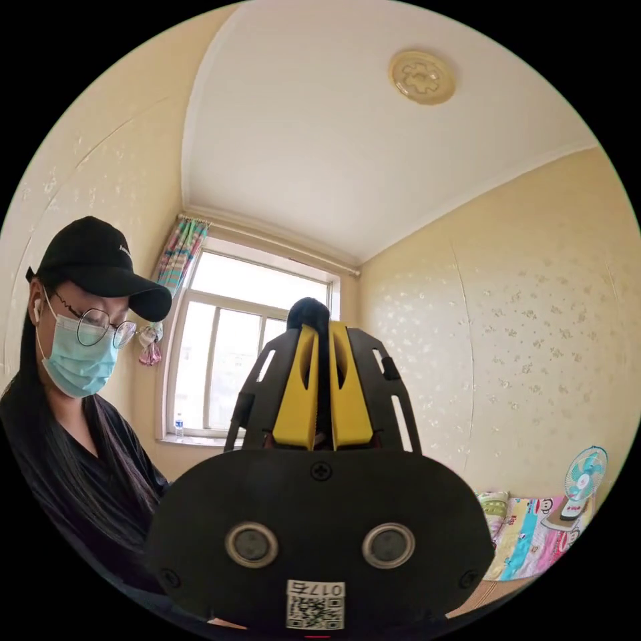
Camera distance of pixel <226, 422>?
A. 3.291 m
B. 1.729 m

B. 1.729 m

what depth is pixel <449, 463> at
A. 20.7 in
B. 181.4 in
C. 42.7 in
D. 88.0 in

C. 42.7 in

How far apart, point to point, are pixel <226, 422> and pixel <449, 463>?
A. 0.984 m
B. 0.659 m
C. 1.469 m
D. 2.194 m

D. 2.194 m

